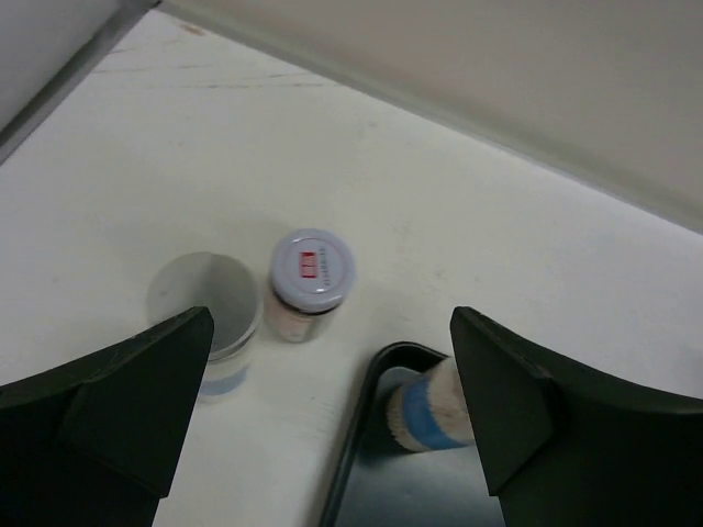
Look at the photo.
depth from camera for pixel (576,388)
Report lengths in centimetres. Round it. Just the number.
8

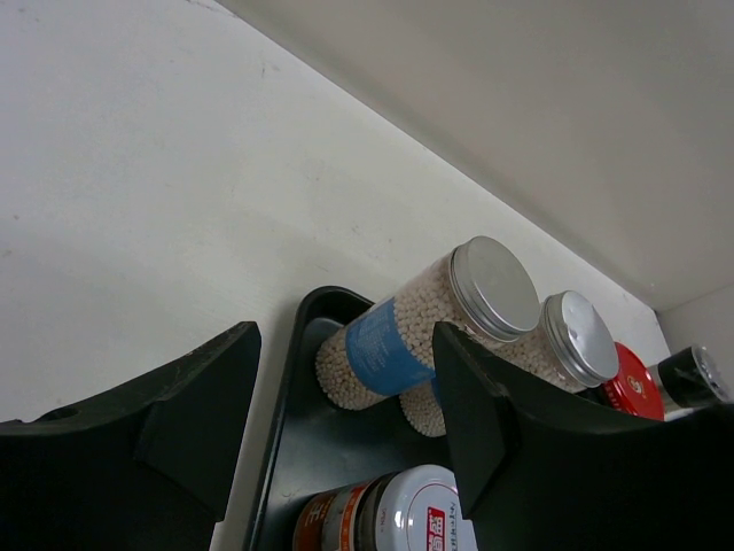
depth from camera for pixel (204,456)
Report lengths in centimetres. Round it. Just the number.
10

